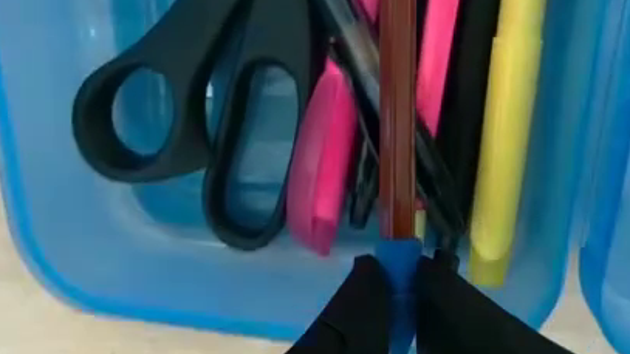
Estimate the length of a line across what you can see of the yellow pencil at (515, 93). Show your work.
Physical span ≈ 1.2 cm
Opposite edges: (486, 89), (535, 96)
Apparent span = √((535 − 486)² + (96 − 89)²) = 49 px
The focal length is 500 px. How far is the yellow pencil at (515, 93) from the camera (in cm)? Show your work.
Distance = focal length × physical span ÷ apparent span = 500 × 1.2 ÷ 49 = 12.2 cm
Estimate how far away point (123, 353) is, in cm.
19.9
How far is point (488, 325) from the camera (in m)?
0.072
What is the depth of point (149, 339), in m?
0.194
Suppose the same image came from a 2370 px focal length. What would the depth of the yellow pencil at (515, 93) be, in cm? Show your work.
Distance = focal length × physical span ÷ apparent span = 2370 × 1.2 ÷ 49 = 58.0 cm
